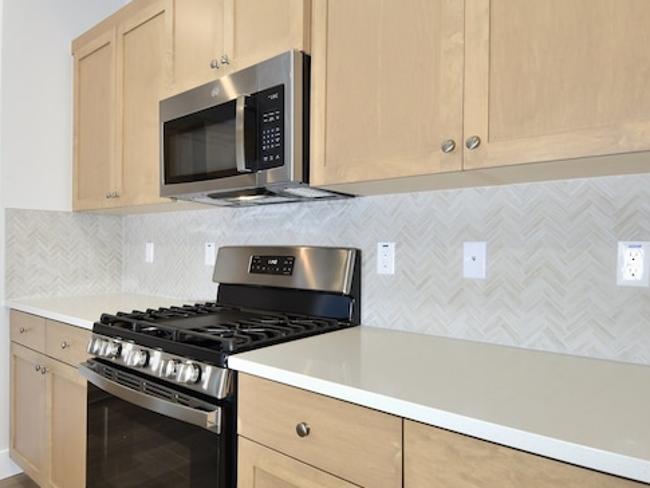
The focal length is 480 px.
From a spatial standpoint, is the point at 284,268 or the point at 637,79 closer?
the point at 637,79

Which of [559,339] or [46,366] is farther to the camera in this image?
[46,366]

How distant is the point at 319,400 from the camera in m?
1.03

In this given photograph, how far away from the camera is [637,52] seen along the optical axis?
96cm

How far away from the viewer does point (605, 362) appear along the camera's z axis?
4.04 feet

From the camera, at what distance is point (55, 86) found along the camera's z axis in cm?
257

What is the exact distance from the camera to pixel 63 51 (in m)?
2.60

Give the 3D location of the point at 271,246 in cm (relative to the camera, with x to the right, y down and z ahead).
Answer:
(-22, 1, 196)

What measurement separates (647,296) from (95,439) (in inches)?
69.7

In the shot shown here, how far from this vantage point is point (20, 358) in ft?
7.49

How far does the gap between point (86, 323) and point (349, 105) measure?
4.20 feet

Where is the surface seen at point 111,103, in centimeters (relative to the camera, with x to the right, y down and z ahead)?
(-105, -69, 229)

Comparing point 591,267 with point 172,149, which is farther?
point 172,149

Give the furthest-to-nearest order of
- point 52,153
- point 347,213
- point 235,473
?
point 52,153 > point 347,213 > point 235,473

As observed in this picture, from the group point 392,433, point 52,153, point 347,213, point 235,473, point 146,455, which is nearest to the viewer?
point 392,433

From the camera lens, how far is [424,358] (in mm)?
1233

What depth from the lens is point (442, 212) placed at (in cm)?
154

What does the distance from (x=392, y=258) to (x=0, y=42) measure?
231 cm

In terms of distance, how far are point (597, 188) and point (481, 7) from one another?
55 cm

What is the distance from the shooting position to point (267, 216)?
2036mm

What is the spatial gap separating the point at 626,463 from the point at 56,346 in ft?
6.72

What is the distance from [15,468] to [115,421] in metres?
1.32

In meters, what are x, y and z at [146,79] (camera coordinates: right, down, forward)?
(-0.81, -0.75, 2.12)
